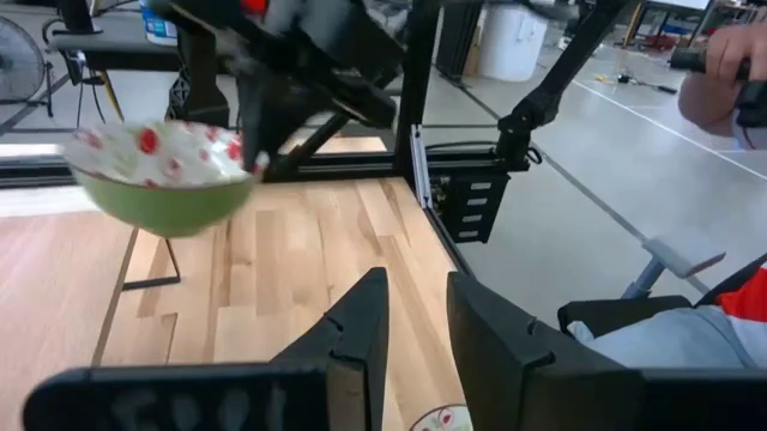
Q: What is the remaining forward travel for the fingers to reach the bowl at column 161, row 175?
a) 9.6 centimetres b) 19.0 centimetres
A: b
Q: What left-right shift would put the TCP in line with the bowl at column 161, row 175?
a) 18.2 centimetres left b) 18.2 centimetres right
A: a
